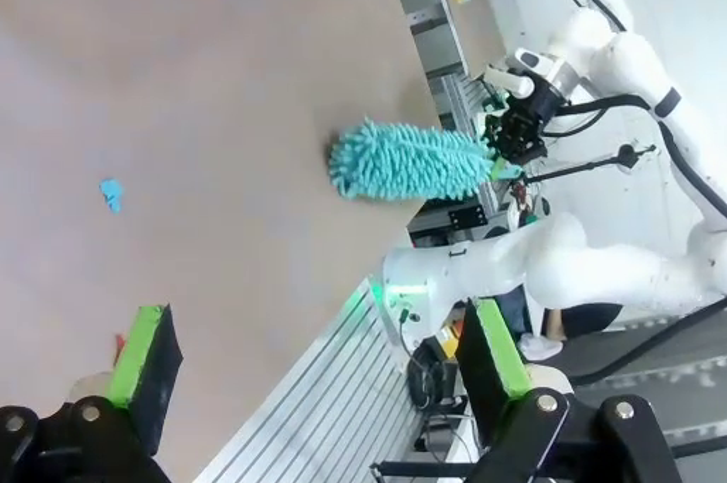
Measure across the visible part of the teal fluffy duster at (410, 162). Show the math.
Real size ≈ 10.2 cm
Edge pixels: (408, 198), (414, 126)
Size in the image = √((414 - 408)² + (198 - 126)²) = 72 px
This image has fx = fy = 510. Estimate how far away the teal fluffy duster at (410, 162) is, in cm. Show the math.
Depth = focal length × real size / size in the image = 510 × 10.2 / 72 = 72.2 cm
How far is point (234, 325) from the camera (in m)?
0.453
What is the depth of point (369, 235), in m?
0.707
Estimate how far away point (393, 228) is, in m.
0.776
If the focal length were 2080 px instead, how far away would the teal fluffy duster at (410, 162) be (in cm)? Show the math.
Depth = focal length × real size / size in the image = 2080 × 10.2 / 72 = 294.7 cm
